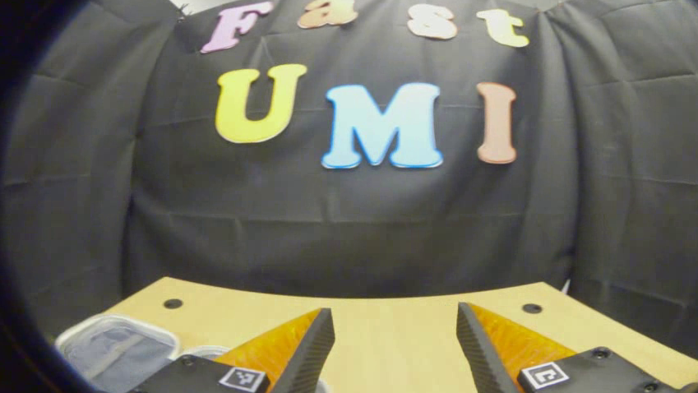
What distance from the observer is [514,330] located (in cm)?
9.0

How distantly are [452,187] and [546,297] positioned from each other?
55.3 cm

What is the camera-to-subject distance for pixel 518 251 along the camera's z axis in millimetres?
877

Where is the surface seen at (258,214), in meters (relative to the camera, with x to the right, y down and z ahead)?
(-0.338, 0.075, 0.937)

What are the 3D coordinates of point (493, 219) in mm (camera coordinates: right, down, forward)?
(550, 102, 894)

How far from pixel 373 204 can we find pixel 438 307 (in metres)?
0.455

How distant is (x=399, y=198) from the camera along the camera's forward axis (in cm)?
92.1

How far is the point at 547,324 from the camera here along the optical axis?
43.4 cm

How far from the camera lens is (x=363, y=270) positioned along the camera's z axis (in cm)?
92.1

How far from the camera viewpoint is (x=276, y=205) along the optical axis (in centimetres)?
93.8

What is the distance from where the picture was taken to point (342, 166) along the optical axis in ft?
3.045

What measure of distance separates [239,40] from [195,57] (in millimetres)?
259

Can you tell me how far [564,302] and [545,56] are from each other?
4.160 ft

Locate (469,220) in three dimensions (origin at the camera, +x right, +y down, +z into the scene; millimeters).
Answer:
(447, 103, 901)

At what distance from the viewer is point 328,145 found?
3.080 ft

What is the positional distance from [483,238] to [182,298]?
1069 mm

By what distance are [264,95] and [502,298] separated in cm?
117.6

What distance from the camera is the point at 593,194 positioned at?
2.469ft
